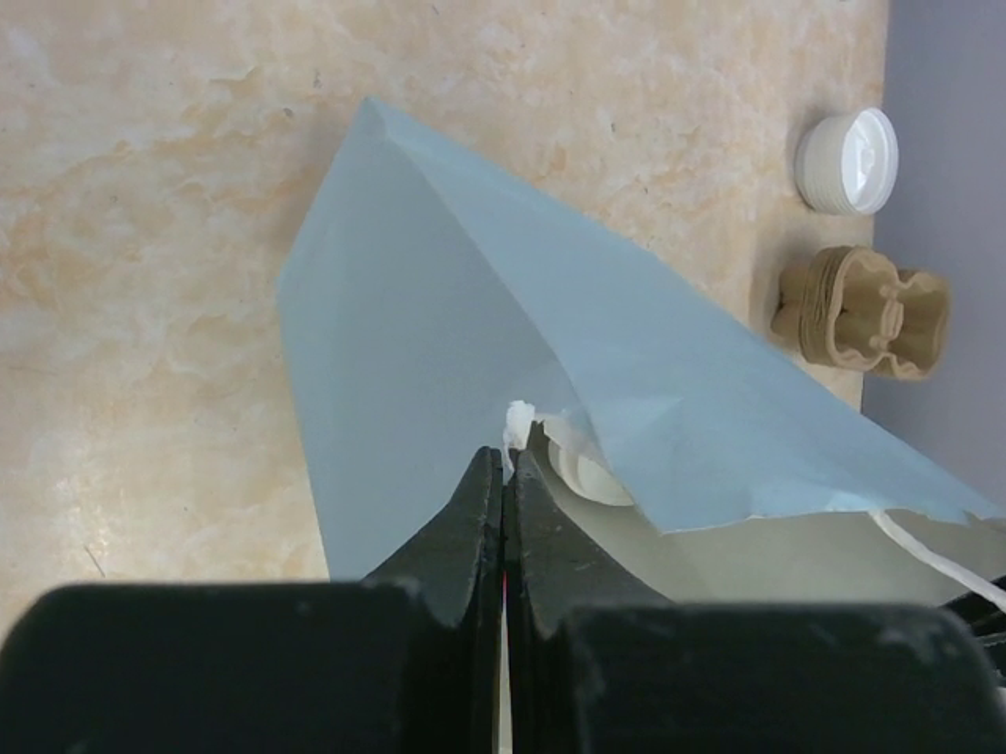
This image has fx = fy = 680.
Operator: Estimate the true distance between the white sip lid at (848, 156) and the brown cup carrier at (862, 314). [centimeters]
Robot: Estimated: 14.3 centimeters.
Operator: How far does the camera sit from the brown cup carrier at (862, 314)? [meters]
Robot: About 0.613 meters from the camera.
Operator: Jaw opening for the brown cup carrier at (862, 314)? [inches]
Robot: Around 4.1 inches, I'd say.
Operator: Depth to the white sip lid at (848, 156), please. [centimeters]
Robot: The camera is 60.3 centimeters from the white sip lid at (848, 156).
